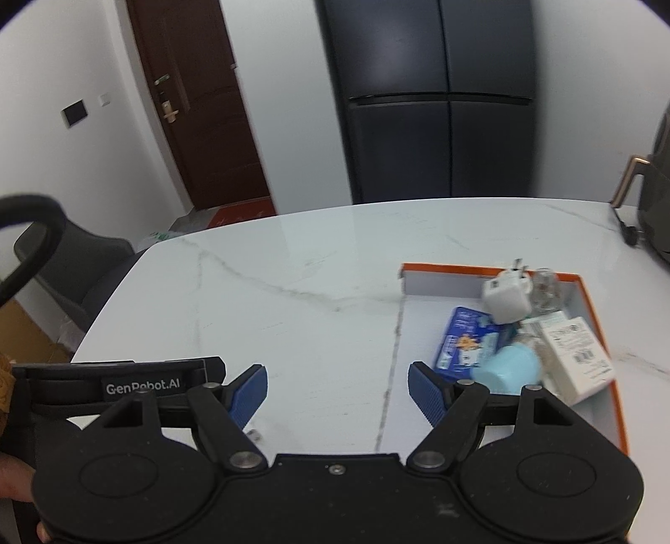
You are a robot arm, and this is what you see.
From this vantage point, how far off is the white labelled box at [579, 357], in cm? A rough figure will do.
21
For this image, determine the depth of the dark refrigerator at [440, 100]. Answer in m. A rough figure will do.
1.07
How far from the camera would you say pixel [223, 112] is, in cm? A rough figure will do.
193
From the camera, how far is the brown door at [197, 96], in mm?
1845
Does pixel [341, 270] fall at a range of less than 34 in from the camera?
yes
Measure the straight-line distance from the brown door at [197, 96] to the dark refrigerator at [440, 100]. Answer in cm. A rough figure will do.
170
